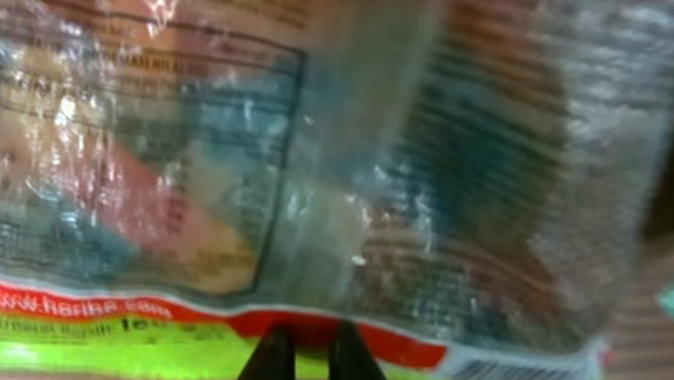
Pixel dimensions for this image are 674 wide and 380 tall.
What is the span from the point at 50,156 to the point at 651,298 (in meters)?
0.137

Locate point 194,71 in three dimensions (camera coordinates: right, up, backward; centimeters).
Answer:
(-2.3, 1.9, -8.5)

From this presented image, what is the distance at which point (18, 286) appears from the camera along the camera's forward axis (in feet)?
0.296

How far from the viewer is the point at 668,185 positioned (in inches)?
4.81

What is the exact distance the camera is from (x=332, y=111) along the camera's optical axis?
91mm

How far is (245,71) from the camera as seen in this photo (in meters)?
0.086

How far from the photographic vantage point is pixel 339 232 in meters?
0.097

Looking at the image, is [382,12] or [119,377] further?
[119,377]

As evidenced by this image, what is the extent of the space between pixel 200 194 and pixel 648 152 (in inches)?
3.28

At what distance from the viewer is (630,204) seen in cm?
10.6

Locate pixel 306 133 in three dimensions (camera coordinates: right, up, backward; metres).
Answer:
(-0.005, 0.010, -0.091)

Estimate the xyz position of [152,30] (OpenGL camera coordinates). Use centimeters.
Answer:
(-2.9, 2.5, -8.2)

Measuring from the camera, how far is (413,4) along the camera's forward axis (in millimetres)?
86

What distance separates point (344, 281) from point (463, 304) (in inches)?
0.98

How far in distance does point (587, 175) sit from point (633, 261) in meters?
0.042

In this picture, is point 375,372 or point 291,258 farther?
point 291,258

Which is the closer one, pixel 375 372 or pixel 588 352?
pixel 375 372

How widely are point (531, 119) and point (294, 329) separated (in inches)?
2.24

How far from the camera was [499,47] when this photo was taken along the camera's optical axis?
0.295 ft

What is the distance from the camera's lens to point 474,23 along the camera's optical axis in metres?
0.088

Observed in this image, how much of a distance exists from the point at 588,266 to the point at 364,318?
45 mm
